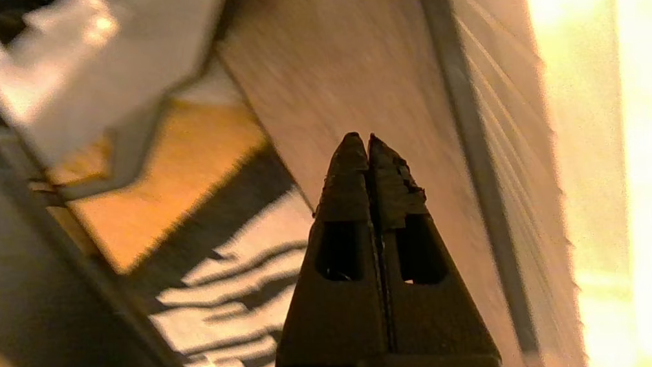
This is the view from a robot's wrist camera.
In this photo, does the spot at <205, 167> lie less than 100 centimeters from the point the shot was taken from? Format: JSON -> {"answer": true}
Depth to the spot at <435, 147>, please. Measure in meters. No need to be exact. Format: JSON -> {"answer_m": 0.58}
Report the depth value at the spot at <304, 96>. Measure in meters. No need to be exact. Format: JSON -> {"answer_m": 0.54}
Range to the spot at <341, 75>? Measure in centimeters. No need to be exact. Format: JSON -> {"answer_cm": 53}
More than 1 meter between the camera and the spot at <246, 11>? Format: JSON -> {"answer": false}
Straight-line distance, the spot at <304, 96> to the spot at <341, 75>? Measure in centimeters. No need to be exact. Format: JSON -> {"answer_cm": 6}
